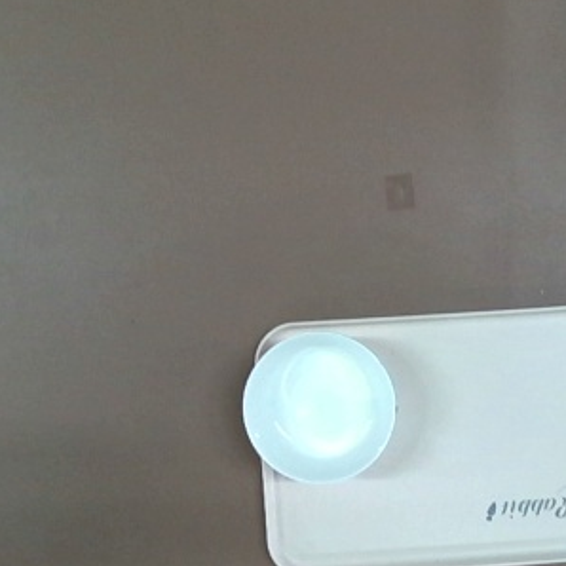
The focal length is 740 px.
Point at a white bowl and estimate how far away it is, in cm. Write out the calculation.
Location: (321, 392)
Opposite edges: (244, 408), (394, 408)
Span in the image = 394 - 244 = 150 px
True span ≈ 11.9 cm
Distance from the camera = focal length · true span / span in the image = 740 · 11.9 / 150 = 58.7 cm
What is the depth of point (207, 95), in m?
0.617
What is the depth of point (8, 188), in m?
0.617
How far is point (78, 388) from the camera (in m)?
0.625
